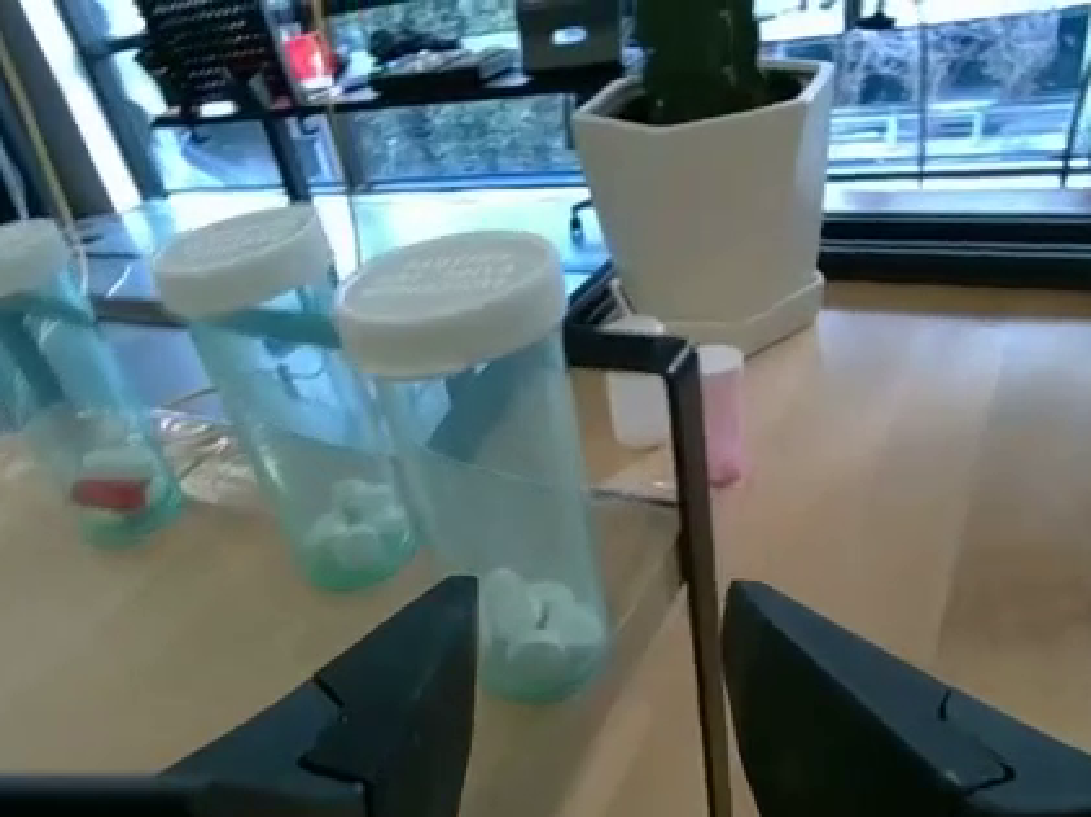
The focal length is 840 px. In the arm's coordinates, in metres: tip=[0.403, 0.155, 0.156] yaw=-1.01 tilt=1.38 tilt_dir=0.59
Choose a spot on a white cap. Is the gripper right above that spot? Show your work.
White cap: pixel (255, 255)
Where the gripper would land: below the image
Offset right in the image ≈ -0.044 m
Offset up in the image ≈ 0.036 m
Image right, in the arm's axes = (cos(yaw), sin(yaw)) = (cos(-1.01), sin(-1.01)) = (0.532, -0.847)
Image up, in the arm's axes = (-sin(yaw), cos(yaw)) = (0.847, 0.532)
Move = offset right × image right + offset up × image up = -0.044 × (0.532, -0.847) + 0.036 × (0.847, 0.532) = (0.007, 0.056) m
New position = tip + move = (0.403, 0.155) + (0.007, 0.056) = (0.410, 0.211) m
Distance to move = √(0.007² + 0.056²) = 0.056 m
Lined up (within 0.02 m)? 0.056 ≥ 0.02, so no
